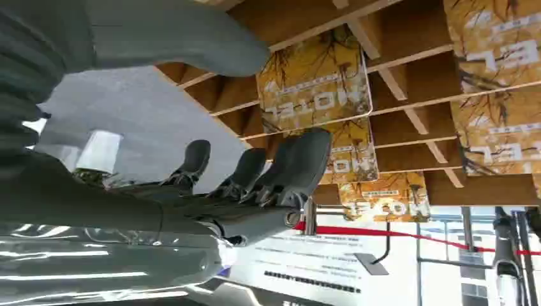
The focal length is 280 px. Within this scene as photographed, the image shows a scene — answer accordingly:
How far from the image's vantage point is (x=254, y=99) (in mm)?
132

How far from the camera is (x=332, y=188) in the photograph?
0.179 m

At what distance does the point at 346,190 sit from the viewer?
0.553 feet

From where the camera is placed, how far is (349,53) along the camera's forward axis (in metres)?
0.108
